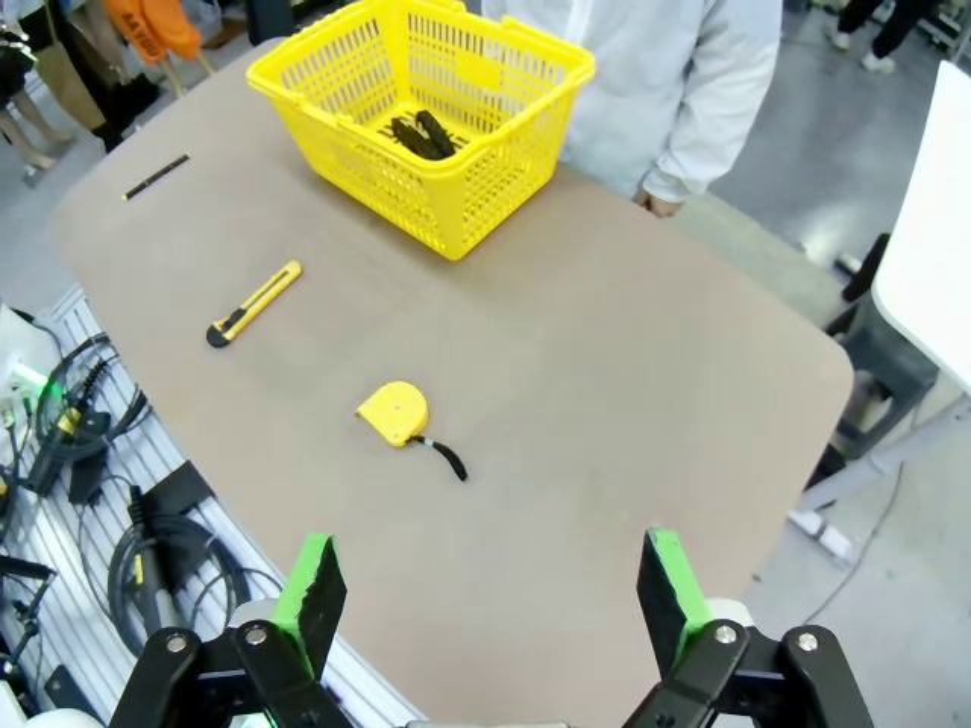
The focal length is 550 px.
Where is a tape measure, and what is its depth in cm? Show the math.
Pixel: (392, 414)
Opposite edges: (376, 389), (466, 479)
Size in pixels = √((466 − 376)² + (479 − 389)²) = 127 px
Physical size ≈ 12.7 cm
Distance = focal length × physical size / size in pixels = 550 × 12.7 / 127 = 55.0 cm
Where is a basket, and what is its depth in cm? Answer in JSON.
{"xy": [427, 106], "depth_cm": 74.6}
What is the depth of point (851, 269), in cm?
169.9
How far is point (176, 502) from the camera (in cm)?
65.7
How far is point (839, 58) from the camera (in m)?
2.370
